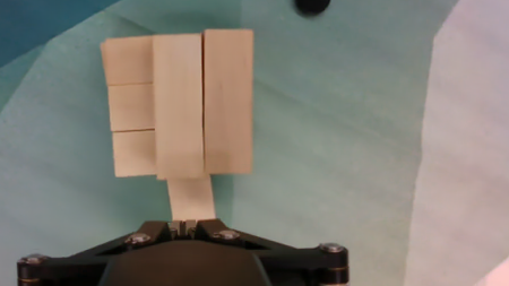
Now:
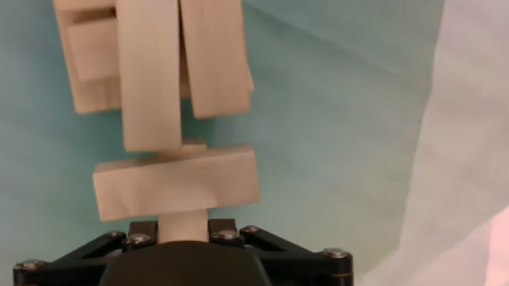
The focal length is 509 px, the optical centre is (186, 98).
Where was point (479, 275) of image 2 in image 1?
out of view
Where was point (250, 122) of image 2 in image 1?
[263, 183]
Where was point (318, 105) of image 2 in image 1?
[322, 170]
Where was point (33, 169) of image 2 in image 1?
[75, 221]
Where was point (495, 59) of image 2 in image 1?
[476, 132]
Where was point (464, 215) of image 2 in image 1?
[459, 274]
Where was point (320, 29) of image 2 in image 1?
[322, 104]
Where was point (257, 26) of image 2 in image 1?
[268, 101]
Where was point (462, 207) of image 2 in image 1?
[456, 266]
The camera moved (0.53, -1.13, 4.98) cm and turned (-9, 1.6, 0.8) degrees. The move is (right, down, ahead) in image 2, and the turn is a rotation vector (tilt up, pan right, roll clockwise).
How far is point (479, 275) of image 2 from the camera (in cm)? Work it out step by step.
In image 1: out of view, so can't triangulate
Depth ≈ 32.2 cm
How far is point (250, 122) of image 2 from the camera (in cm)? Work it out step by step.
In image 1: (263, 183)
Lens distortion: small
Without the rotation = (263, 183) rotated by (9, -1.6, -0.8) degrees = (248, 101)
Disparity in y = 101 − 122 = -21 px
Pixels from centre = 101 − 98 = 3 px
Depth = (focal length × move down − pixels from centre × move ahead) ÷ disparity = (509 × (-1.13) − 3 × 4.98) ÷ (-21) = (-575.17 − 14.94) ÷ (-21) = -590.11 ÷ (-21) = 28.1 cm
